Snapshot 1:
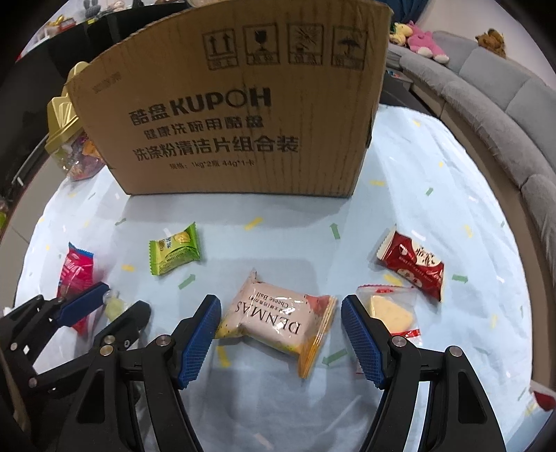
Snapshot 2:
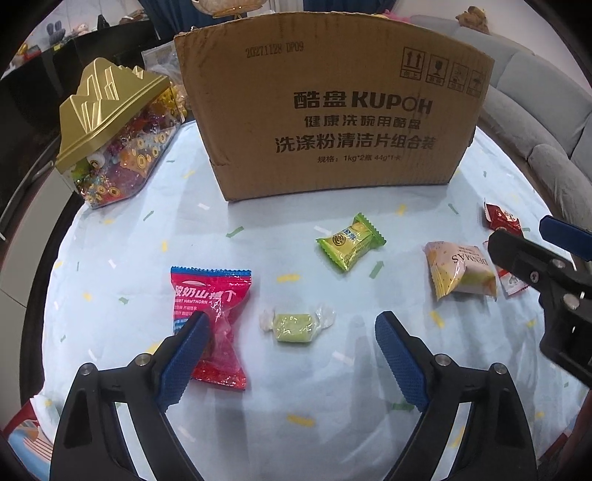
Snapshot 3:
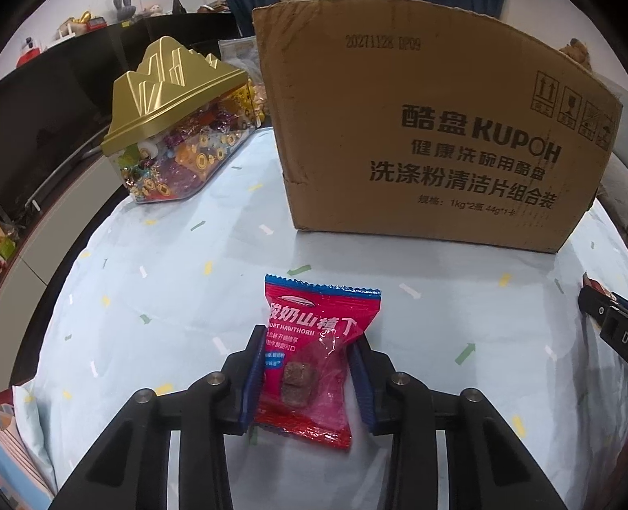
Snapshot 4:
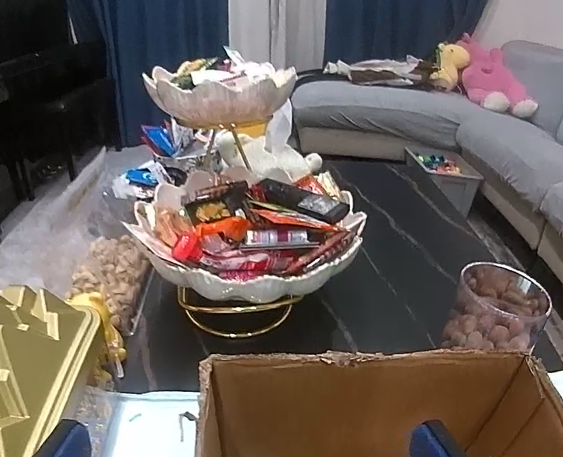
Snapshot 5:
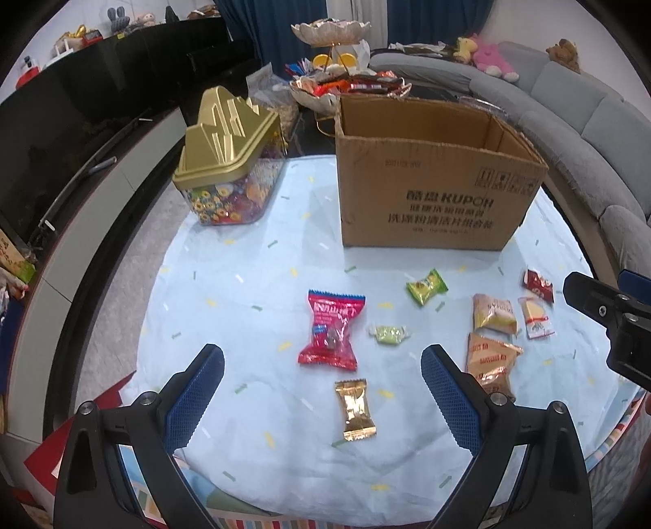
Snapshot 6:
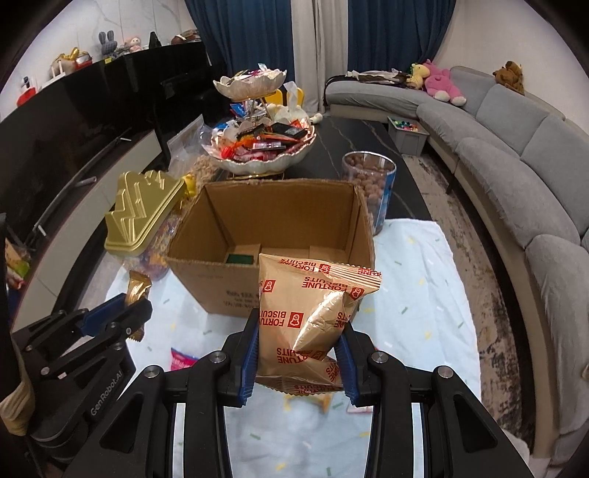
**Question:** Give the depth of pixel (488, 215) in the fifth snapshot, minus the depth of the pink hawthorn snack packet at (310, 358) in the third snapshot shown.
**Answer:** 5.4 inches

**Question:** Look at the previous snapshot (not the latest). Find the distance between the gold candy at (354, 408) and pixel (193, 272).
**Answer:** 10.5 inches

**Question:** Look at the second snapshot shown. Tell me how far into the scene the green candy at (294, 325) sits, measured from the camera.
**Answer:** 5.1 inches

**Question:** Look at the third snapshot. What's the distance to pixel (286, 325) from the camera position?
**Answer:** 4.2 inches

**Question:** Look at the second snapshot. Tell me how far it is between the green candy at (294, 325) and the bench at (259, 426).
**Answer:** 2.7 inches

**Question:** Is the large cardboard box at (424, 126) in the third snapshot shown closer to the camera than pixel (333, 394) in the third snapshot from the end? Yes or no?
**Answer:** yes

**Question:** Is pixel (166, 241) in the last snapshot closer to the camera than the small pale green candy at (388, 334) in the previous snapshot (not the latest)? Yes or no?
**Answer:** no

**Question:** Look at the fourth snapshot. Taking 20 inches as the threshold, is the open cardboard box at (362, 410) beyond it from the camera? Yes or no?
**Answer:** no

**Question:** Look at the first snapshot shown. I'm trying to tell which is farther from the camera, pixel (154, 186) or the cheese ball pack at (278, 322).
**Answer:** pixel (154, 186)

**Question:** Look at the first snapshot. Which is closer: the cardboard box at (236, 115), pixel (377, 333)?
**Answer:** pixel (377, 333)

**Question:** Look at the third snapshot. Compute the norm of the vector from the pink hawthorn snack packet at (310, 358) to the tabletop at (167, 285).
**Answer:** 5.1 inches

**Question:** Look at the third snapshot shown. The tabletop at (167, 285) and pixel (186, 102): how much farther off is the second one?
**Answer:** 1.0 inches

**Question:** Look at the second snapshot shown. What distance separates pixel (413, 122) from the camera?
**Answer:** 5.3 inches

